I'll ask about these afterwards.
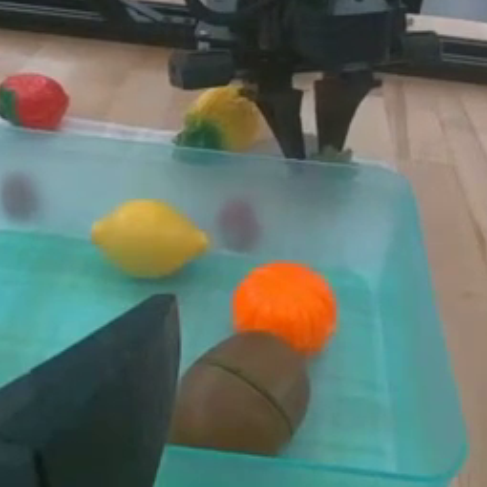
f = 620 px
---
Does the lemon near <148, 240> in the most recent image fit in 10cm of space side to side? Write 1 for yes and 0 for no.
1
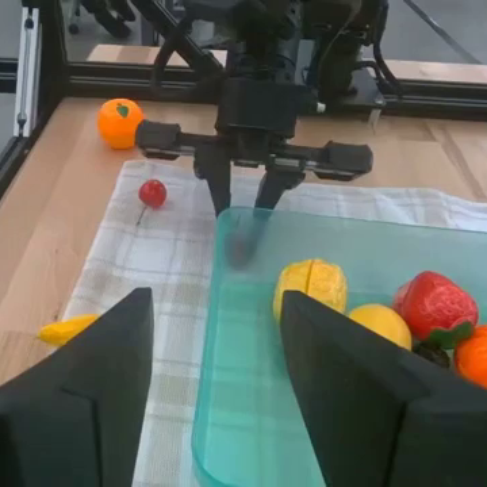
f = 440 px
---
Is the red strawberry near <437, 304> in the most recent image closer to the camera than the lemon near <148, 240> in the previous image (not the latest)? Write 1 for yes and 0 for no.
1
